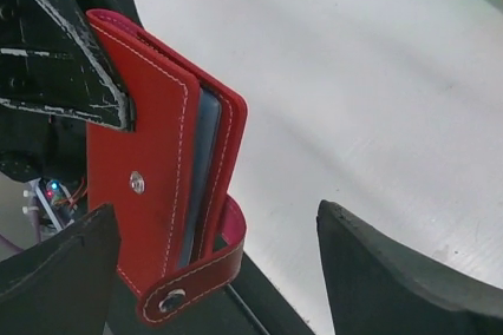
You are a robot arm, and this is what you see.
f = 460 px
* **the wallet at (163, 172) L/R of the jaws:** left
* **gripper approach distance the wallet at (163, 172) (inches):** 0.6
